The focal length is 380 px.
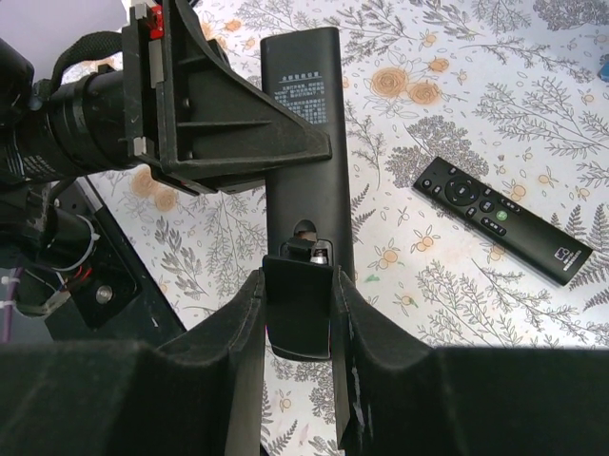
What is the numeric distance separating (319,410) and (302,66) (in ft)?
0.889

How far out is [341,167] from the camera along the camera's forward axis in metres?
0.198

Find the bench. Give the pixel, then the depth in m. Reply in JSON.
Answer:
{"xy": [457, 85], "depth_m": 0.389}

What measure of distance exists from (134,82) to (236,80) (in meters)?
0.052

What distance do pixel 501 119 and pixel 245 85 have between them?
0.931 ft

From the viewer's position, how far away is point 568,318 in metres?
0.299

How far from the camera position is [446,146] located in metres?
0.370

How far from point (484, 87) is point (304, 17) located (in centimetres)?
24.0

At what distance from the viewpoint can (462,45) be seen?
0.403 m

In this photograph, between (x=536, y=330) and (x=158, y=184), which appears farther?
(x=158, y=184)

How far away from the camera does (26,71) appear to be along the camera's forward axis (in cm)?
19.8

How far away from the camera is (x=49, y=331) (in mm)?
408

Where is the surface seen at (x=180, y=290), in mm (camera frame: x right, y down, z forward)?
(-129, 60, 386)

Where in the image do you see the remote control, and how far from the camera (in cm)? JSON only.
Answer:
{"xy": [306, 204], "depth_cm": 19.6}

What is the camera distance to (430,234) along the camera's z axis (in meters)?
0.346

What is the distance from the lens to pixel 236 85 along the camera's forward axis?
200 millimetres

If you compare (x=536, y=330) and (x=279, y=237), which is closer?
(x=279, y=237)

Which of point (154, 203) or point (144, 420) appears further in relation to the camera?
point (154, 203)

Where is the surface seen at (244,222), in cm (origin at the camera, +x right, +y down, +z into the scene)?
(-6.4, -1.0, 39.4)
